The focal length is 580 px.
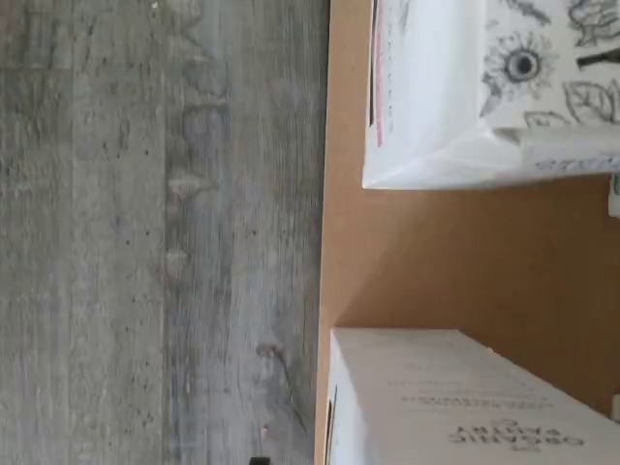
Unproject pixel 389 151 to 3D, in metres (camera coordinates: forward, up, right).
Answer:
(0.215, 0.034, 0.026)

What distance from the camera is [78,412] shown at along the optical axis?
1.178 feet

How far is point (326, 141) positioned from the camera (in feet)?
0.98

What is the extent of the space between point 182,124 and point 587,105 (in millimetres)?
286

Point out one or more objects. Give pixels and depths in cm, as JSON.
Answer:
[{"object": "tan shelf board", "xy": [435, 252], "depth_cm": 29.7}]

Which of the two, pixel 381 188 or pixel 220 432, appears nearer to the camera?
pixel 381 188

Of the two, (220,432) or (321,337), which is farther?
(220,432)

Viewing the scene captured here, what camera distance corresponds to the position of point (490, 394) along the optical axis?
0.17m

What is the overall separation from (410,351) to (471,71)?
0.469 feet

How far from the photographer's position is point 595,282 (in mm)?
297

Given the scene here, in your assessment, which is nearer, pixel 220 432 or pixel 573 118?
pixel 573 118

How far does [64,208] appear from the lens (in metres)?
0.35

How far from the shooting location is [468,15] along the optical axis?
121 millimetres

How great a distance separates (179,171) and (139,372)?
126 mm

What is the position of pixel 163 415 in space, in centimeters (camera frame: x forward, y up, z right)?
(36.3, -10.6, -9.6)

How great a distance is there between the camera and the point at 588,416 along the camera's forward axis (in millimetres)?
153

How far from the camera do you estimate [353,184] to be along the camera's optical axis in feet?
0.97

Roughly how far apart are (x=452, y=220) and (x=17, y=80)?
0.27 m
